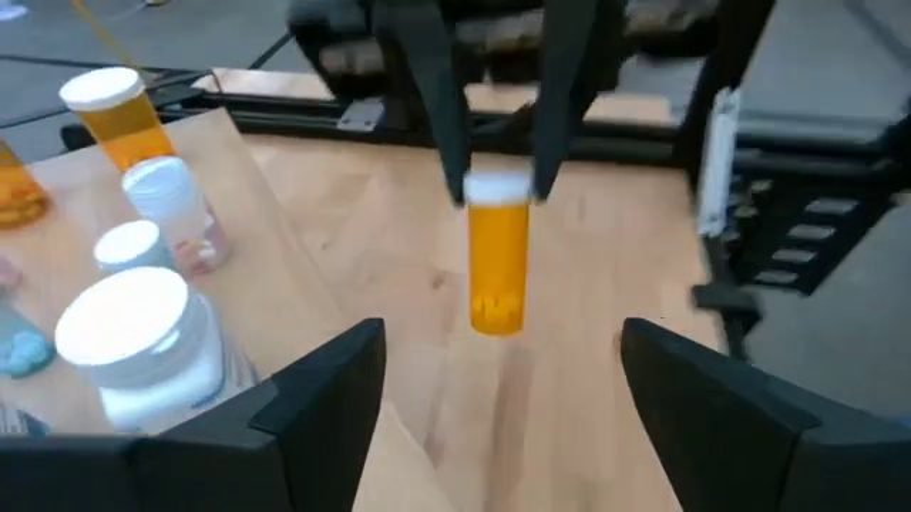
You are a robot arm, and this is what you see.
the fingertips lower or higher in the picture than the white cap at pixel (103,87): lower
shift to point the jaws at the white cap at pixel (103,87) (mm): 236 to the left / 60 up
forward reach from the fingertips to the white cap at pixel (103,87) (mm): 210
